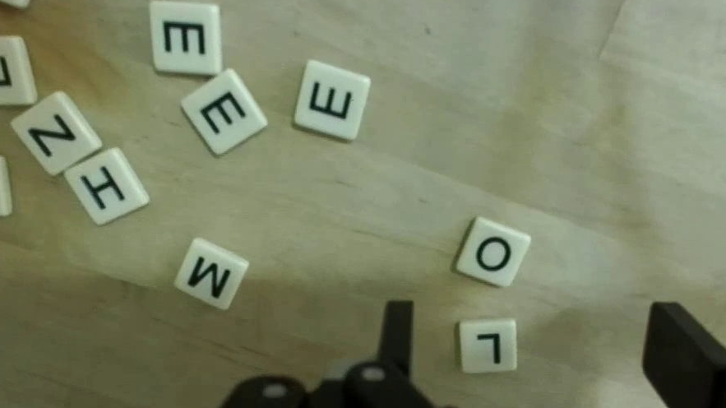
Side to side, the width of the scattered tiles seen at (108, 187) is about 2.0 cm.
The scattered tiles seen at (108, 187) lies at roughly 18.3 cm from the camera.
